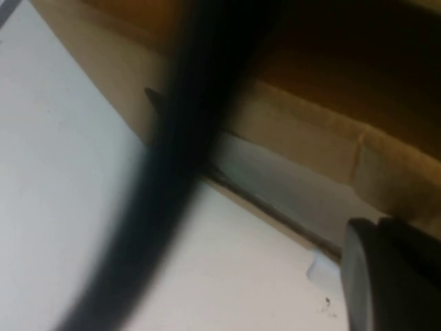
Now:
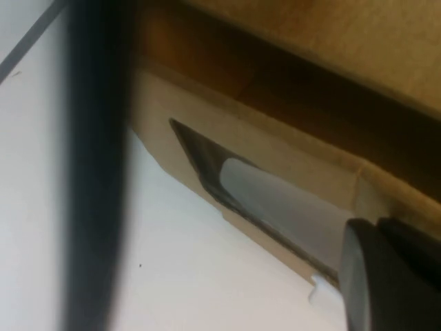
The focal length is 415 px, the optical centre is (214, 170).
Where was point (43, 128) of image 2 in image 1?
[31, 98]
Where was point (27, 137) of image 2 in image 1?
[14, 107]
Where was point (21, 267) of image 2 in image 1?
[16, 240]
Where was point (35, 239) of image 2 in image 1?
[29, 212]
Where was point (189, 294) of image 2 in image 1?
[191, 260]
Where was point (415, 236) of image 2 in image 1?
on the gripper
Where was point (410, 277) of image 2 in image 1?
on the gripper
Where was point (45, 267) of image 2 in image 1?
[41, 239]
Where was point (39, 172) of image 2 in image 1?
[29, 143]
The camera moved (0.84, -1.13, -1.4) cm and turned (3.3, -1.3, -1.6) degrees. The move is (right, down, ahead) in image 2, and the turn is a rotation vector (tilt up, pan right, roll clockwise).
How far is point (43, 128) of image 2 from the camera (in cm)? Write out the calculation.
In image 1: (31, 98)
Lens distortion: small
Without the rotation = (31, 98) rotated by (-3.3, 1.3, 1.6) degrees = (45, 118)
Parallax in y = 118 - 128 = -10 px
Pixels from centre = 118 - 170 = -52 px
Depth = (focal length × move down - pixels from centre × move ahead) / parallax = (415 × (-1.13) - (-52) × (-1.4)) / (-10) = (-468.95 - 72.8) / (-10) = -541.75 / (-10) = 54.2 cm
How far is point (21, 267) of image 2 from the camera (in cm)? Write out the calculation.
In image 1: (16, 240)
Lens distortion: small
Without the rotation = (16, 240) rotated by (-3.3, 1.3, 1.6) degrees = (23, 259)
Parallax in y = 259 - 267 = -8 px, too small to triangulate
Estimated depth ≈ 45.5 cm
